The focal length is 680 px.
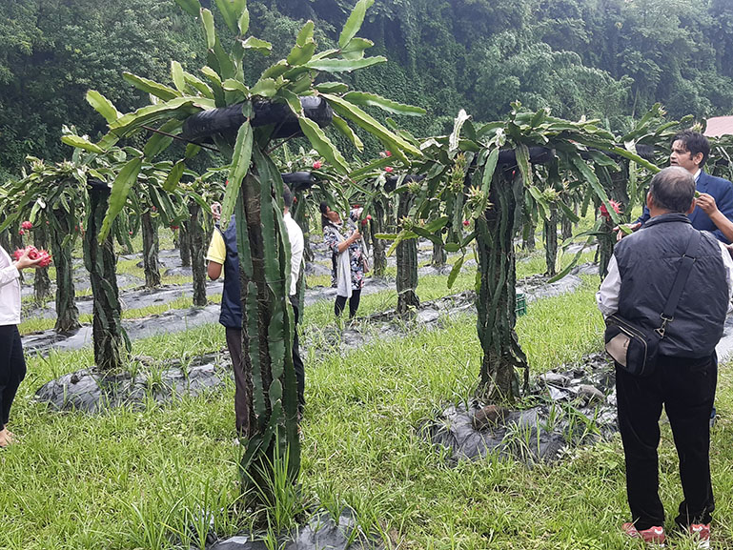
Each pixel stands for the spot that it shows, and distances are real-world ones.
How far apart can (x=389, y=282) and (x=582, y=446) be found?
7859mm

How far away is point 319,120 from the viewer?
98.1 inches

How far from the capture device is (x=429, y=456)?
11.1 feet

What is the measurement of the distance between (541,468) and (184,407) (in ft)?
7.71

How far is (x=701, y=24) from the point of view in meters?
37.9

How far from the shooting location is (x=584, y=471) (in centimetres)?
318

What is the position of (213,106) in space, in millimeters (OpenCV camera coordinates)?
(-536, -596, 2433)

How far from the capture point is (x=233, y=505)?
2.62 metres

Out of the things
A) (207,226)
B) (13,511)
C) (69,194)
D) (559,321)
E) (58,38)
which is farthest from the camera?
(58,38)

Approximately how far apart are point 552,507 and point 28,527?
221 cm

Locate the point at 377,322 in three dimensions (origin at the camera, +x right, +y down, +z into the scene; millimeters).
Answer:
(125, 502, 7162)

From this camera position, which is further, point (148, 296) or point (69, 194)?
point (148, 296)

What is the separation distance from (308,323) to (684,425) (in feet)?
16.7

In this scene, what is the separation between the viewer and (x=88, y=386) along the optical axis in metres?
4.68

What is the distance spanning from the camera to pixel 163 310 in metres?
9.12

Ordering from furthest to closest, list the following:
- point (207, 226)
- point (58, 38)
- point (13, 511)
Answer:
point (58, 38) > point (207, 226) > point (13, 511)

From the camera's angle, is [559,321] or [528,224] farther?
[559,321]

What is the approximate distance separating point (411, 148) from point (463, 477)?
1.57m

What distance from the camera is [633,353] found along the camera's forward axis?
237cm

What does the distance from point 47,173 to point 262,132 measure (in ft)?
9.57

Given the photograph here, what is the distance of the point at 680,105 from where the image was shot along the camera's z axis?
3615 centimetres

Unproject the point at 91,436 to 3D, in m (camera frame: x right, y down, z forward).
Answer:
(-1.55, 0.91, 3.92)

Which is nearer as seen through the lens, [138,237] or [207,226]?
[207,226]
